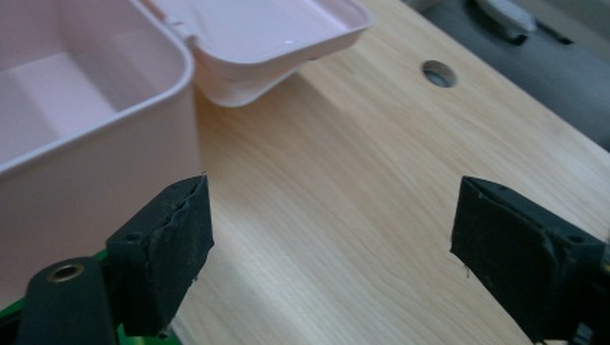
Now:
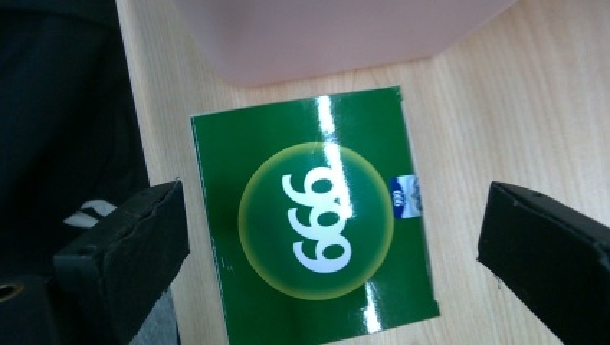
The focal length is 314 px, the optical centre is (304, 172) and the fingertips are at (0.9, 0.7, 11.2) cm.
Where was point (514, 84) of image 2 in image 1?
[263, 184]
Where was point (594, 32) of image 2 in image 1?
[297, 132]
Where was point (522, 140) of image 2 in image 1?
[289, 214]
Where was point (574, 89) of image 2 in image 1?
[305, 167]
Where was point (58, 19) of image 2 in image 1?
out of view
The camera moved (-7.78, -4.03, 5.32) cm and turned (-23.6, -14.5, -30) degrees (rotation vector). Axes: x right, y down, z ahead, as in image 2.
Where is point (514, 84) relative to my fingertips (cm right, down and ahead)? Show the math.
Same point in image 1: (263, 184)
Lens distortion: small
With the camera's turn undone = (263, 184) rotated by (23.6, 14.5, 30) degrees = (375, 52)
Disparity in x = 375 - 514 = -139 px
Pixels from centre = 375 - 304 = 71 px
Depth = (focal length * move right - pixels from centre * move ahead) / disparity = (314 * (-7.78) - 71 * 5.32) / (-139) = (-2442.92 - 377.72) / (-139) = -2820.64 / (-139) = 20.3 cm
Right of the camera: about 13.7 cm
Down from the camera: about -5.8 cm
Offset = (right, down, depth) - fingertips = (13.7, -5.8, 20.3) - (0.9, 0.7, 11.2) = (12.8, -6.5, 9.1) cm
Between the fingers? no
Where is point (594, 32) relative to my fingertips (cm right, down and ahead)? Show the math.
Same point in image 1: (297, 132)
Lens distortion: small
With the camera's turn undone = (297, 132) rotated by (23.6, 14.5, 30) degrees = (444, 12)
Disparity in x = 444 - 594 = -150 px
Pixels from centre = 444 - 304 = 140 px
Depth = (focal length * move right - pixels from centre * move ahead) / disparity = (314 * (-7.78) - 140 * 5.32) / (-150) = (-2442.92 - 744.8) / (-150) = -3187.72 / (-150) = 21.3 cm
Right of the camera = (x - centre x) * depth / focal length = (594 - 304) * 21.3 / 314 = 19.7 cm
Down from the camera = (y - centre y) * depth / focal length = (32 - 172) * 21.3 / 314 = -9.5 cm
Offset = (right, down, depth) - fingertips = (19.7, -9.5, 21.3) - (0.9, 0.7, 11.2) = (18.8, -10.2, 10.1) cm
Between the fingers? no
